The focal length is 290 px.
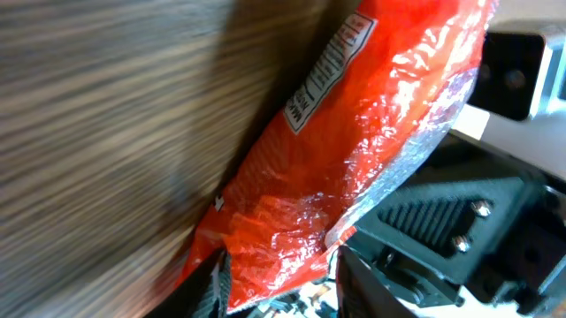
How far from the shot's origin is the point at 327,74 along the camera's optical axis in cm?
7.9

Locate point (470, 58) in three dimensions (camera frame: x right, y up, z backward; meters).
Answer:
(0.050, 0.027, -0.075)

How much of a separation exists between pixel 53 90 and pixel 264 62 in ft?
0.143

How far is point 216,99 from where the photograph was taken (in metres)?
0.063

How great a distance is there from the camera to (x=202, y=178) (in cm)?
8.0

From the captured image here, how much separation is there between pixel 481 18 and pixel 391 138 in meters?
0.035

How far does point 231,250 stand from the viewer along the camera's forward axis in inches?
3.64

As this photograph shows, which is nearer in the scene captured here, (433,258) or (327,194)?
(327,194)

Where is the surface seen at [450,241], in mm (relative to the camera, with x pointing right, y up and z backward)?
(80, -39, -136)

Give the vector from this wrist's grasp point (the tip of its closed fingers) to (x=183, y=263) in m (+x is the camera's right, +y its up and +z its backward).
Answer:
(-0.037, -0.005, -0.012)

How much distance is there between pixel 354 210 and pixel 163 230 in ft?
0.186

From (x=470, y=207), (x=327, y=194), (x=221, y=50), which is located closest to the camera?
(x=221, y=50)

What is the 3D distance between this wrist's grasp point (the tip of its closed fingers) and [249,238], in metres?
0.014

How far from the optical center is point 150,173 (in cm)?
6.0

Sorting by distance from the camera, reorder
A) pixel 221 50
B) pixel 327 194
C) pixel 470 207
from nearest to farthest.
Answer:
pixel 221 50, pixel 327 194, pixel 470 207

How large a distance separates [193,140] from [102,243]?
1.17 inches

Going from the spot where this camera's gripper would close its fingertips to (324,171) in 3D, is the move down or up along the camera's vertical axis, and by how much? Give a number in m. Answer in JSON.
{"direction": "up", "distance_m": 0.030}

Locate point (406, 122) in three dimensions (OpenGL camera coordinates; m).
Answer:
(0.033, 0.010, -0.078)

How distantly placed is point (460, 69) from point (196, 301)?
0.284ft

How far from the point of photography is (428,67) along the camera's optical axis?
71mm

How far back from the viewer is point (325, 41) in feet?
0.284

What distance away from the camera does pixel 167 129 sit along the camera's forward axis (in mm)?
56

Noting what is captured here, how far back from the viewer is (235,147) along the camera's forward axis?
0.275ft

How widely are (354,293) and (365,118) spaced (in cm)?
4.4

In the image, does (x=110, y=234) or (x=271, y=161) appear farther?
(x=271, y=161)

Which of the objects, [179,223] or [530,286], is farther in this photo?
[530,286]

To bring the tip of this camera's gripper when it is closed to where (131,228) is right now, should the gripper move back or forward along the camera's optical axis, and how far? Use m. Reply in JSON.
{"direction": "back", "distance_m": 0.028}
